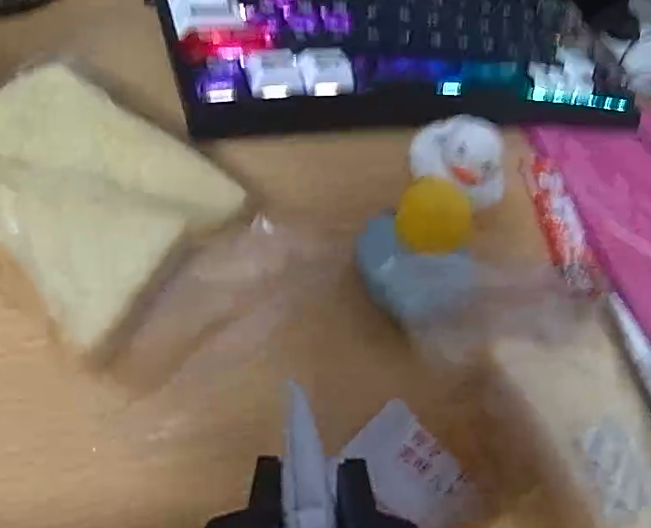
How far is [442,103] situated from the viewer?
24.6 cm

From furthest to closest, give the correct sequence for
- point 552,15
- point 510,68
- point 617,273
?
point 552,15 → point 510,68 → point 617,273

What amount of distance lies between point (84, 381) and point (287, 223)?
0.093 metres

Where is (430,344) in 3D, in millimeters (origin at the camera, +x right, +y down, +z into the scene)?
(38, 29, 187)

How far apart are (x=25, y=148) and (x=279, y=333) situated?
0.356 feet

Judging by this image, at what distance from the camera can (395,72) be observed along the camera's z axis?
0.236 meters

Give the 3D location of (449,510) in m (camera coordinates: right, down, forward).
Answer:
(0.041, 0.079, 0.156)

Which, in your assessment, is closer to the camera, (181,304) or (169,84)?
(181,304)

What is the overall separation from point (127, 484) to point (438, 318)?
0.114 metres

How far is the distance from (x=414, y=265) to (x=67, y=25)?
0.205m

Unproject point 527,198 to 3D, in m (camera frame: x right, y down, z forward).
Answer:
(0.102, -0.035, 0.255)

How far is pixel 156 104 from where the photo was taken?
210 millimetres

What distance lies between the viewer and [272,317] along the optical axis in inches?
6.89

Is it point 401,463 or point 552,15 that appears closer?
point 401,463

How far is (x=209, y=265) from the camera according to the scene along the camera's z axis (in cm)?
17.8

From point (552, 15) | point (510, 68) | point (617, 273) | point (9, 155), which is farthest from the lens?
point (552, 15)

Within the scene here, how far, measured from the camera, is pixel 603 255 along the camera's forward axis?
0.820 feet

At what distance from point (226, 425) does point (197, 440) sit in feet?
0.033

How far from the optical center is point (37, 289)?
0.440 ft

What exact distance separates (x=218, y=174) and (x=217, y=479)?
0.327 ft

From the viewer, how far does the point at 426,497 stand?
15.6cm

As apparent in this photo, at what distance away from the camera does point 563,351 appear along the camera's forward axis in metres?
0.157

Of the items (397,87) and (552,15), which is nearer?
(397,87)
